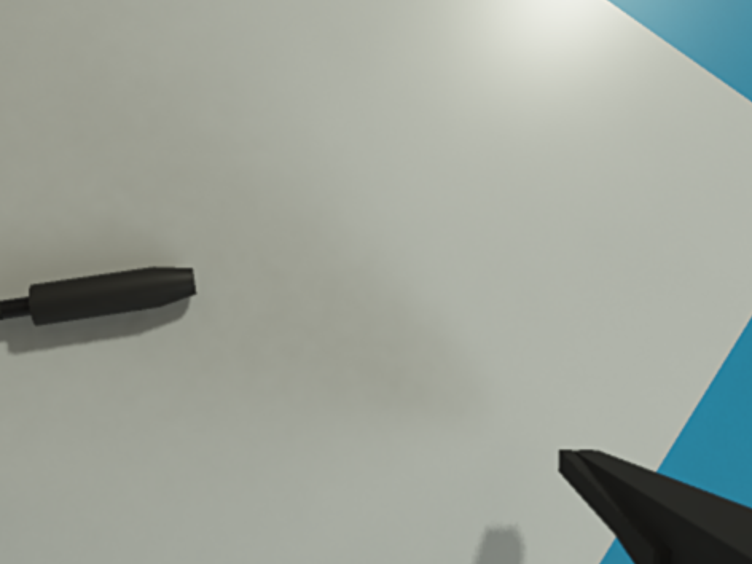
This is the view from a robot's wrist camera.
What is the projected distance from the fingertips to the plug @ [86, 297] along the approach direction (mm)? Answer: It's 15 mm.
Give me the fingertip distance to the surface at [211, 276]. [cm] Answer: It's 3.8 cm.
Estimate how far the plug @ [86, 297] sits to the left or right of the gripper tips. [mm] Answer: Probably 30 mm to the left.
